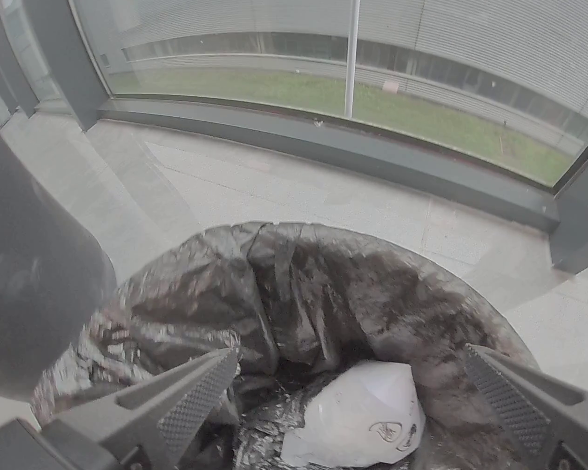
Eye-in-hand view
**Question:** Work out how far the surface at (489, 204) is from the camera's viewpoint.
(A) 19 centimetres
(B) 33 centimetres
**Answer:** B

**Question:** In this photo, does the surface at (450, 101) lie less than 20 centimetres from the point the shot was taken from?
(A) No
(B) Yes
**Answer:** A

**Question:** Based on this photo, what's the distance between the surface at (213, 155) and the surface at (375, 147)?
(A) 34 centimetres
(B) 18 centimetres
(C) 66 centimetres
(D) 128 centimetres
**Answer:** A

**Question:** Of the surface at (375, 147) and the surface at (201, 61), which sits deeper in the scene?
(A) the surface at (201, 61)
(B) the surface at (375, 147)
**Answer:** A

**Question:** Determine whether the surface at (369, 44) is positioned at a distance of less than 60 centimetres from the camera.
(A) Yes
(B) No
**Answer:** A

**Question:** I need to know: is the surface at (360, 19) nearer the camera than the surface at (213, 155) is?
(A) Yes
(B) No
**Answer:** A

